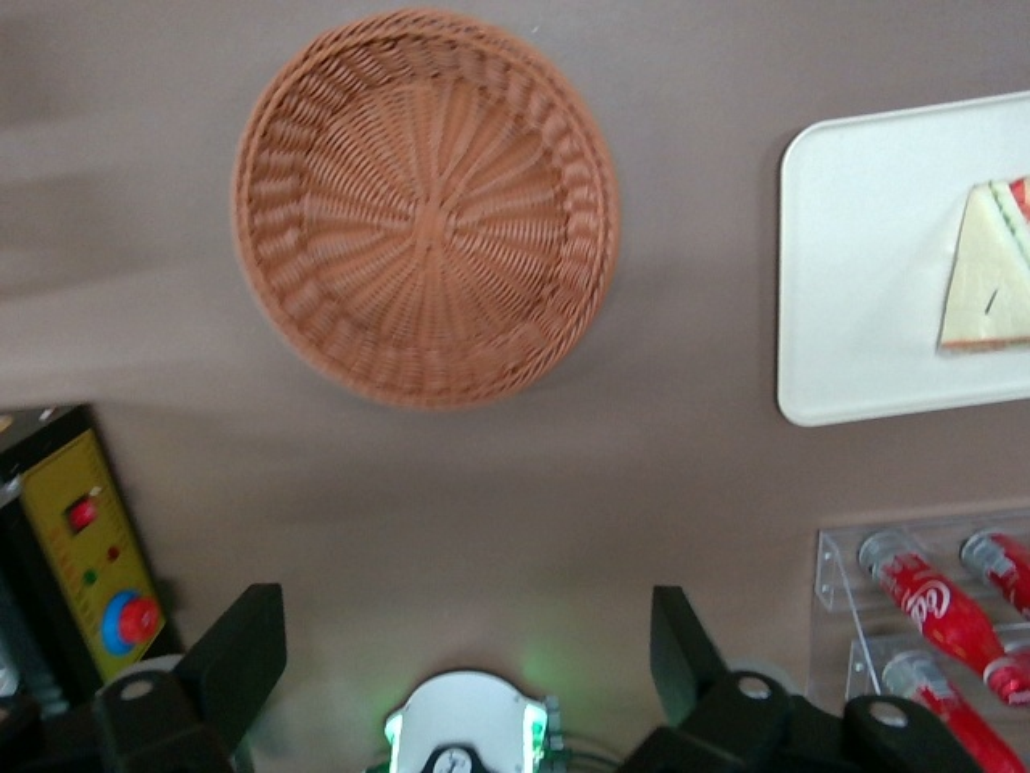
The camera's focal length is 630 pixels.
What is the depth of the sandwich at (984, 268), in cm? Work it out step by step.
Real span: about 15.1 cm
Edges: (984, 184), (984, 351)
Span in pixels = 351 - 184 = 167 px
Depth = focal length * real span / span in pixels = 630 * 15.1 / 167 = 57.0 cm
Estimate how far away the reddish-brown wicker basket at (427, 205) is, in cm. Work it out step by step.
Real span: about 28.8 cm
Edges: (234, 209), (618, 209)
Span in pixels = 618 - 234 = 384 px
Depth = focal length * real span / span in pixels = 630 * 28.8 / 384 = 47.2 cm
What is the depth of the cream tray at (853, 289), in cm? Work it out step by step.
Real span: about 26.7 cm
Edges: (903, 110), (903, 413)
Span in pixels = 413 - 110 = 303 px
Depth = focal length * real span / span in pixels = 630 * 26.7 / 303 = 55.5 cm
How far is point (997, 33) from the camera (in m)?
0.477
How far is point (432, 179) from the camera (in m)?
0.500
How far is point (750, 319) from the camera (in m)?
0.559
